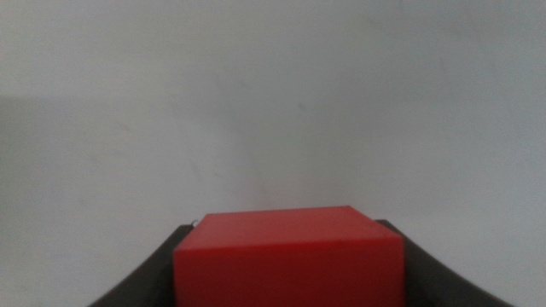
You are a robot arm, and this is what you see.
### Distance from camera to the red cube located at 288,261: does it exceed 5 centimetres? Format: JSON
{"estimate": true}

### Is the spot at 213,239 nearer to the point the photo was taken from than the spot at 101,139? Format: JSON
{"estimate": true}

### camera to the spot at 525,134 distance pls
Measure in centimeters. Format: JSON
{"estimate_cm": 19.3}

